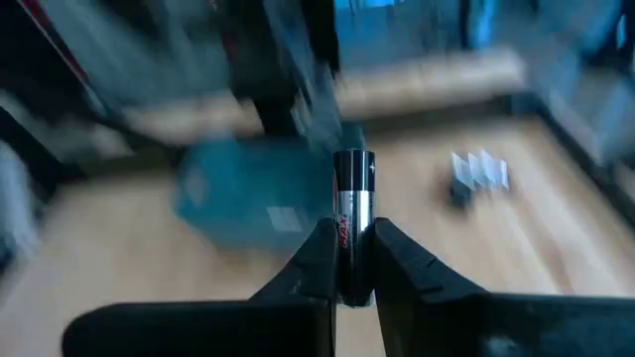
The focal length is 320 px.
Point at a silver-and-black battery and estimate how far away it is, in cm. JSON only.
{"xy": [353, 160], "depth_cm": 10.0}
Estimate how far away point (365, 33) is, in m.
2.533
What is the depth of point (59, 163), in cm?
47.8
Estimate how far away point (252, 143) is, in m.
0.463
